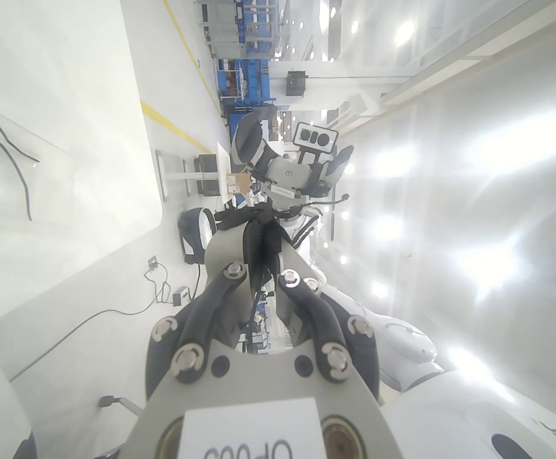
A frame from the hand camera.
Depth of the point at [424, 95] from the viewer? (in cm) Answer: 408.9 centimetres
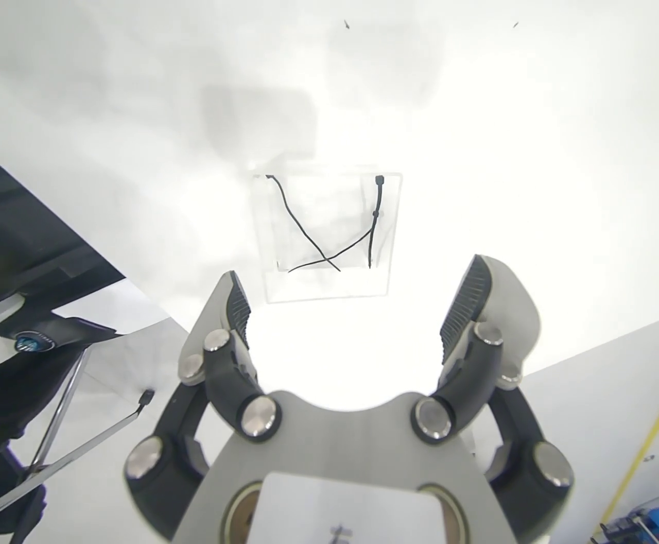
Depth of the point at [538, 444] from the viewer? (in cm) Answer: 6.1 centimetres
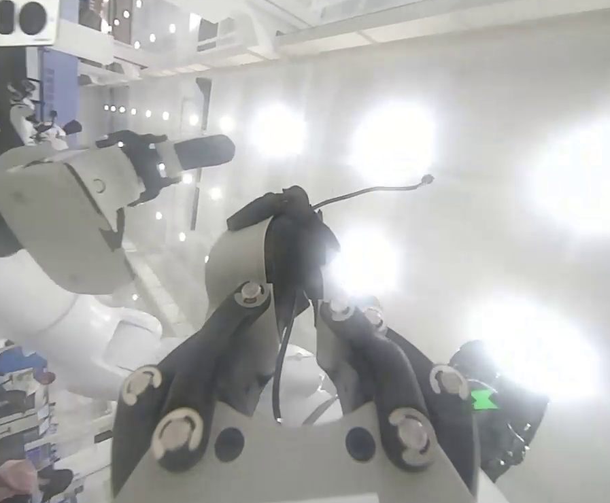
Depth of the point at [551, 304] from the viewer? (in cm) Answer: 380.5 centimetres
